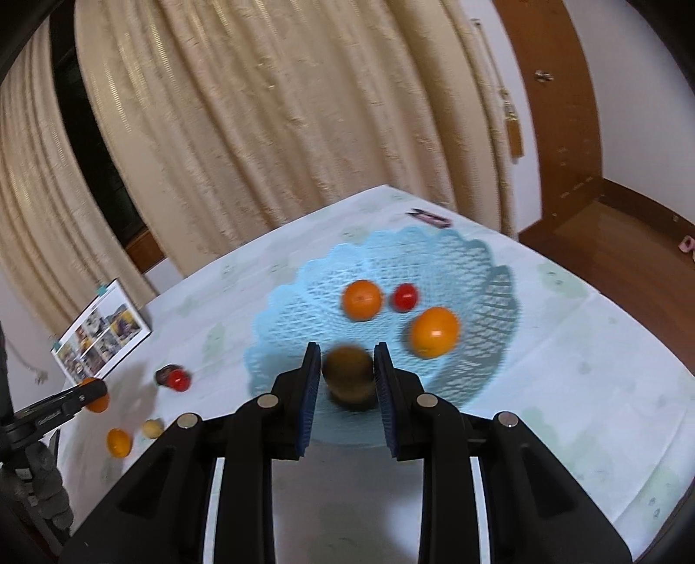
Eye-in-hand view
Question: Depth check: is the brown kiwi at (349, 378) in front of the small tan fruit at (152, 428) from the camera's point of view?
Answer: yes

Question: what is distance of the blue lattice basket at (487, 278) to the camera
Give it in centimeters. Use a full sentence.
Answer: From the lens, the blue lattice basket at (487, 278) is about 19.0 centimeters away.

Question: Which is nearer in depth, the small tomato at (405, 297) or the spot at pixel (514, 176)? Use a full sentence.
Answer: Checking the small tomato at (405, 297) against the spot at pixel (514, 176), the one with less depth is the small tomato at (405, 297).

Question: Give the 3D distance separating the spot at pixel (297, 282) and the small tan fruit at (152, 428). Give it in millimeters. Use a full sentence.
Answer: The small tan fruit at (152, 428) lies at a distance from the spot at pixel (297, 282) of about 248 millimeters.

